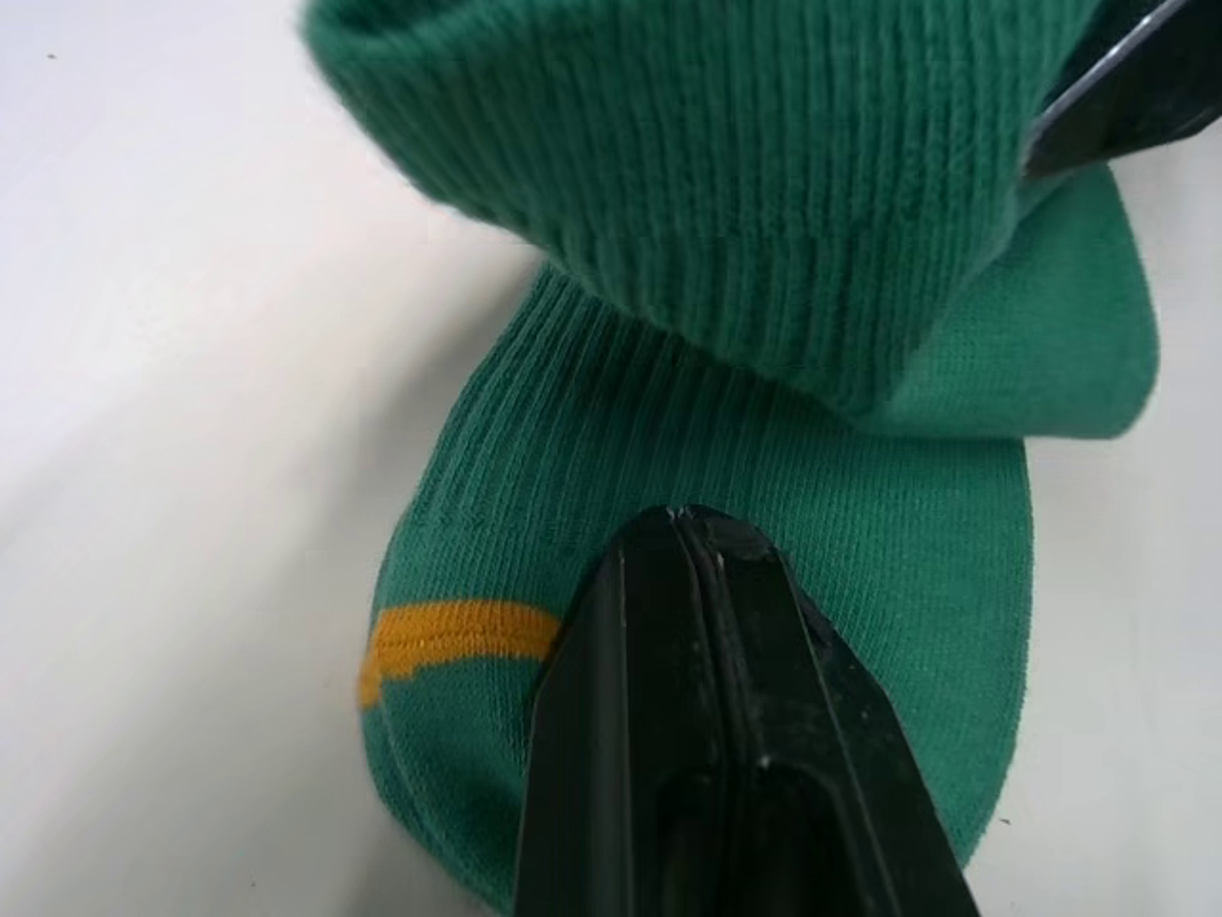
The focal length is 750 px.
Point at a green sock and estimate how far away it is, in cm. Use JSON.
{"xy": [804, 319], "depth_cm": 6.7}
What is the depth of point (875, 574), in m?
0.101
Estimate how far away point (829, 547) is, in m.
0.101
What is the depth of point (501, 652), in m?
0.084
